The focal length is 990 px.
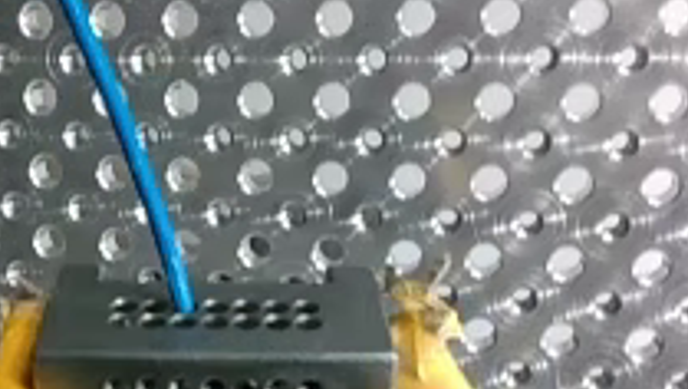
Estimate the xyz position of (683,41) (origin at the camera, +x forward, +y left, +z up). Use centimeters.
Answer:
(25.1, -7.9, 3.5)

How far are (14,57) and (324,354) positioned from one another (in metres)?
0.184

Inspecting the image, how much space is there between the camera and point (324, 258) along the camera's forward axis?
270 millimetres

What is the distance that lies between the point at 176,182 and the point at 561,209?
0.332 ft

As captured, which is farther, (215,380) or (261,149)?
(261,149)

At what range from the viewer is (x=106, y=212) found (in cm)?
27.4

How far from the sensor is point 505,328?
0.877ft

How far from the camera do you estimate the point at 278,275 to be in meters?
0.272

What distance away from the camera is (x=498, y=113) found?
0.847ft

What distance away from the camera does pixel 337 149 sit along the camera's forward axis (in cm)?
26.4

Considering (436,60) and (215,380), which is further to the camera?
(436,60)

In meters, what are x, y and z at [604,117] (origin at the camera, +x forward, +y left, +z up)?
(0.256, -0.063, 0.018)

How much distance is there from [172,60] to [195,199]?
0.037 m

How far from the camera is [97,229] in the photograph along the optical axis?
10.83 inches

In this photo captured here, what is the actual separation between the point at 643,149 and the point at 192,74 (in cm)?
11.5

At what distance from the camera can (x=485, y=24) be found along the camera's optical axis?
25.5cm
